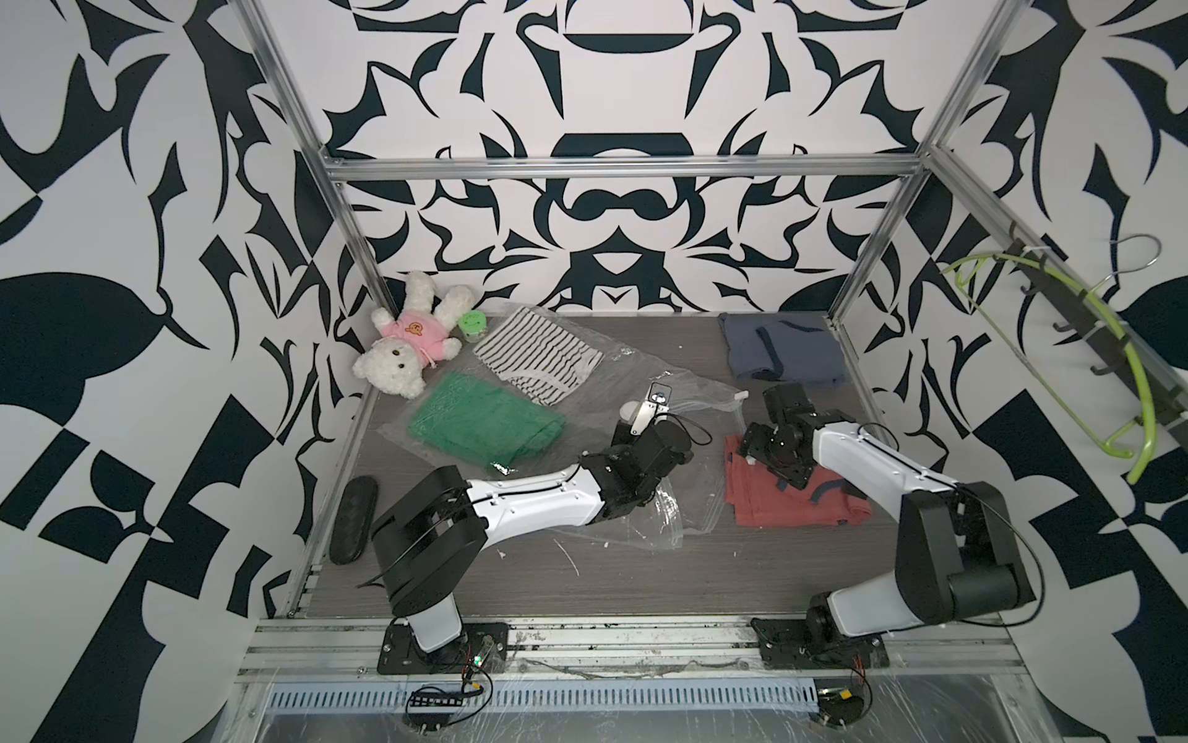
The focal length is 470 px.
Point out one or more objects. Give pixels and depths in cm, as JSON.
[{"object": "clear plastic vacuum bag", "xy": [541, 393], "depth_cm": 105.2}, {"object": "blue tank top", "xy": [768, 345], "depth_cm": 114.7}, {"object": "striped white black garment", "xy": [549, 363], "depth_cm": 111.6}]
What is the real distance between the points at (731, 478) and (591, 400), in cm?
32.9
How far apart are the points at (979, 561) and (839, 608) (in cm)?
23.5
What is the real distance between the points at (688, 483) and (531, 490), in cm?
49.4
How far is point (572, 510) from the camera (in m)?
0.555
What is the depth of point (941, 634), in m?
0.499
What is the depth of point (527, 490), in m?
0.524
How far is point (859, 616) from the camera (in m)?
0.606
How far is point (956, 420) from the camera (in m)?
0.870
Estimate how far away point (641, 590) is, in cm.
81.8
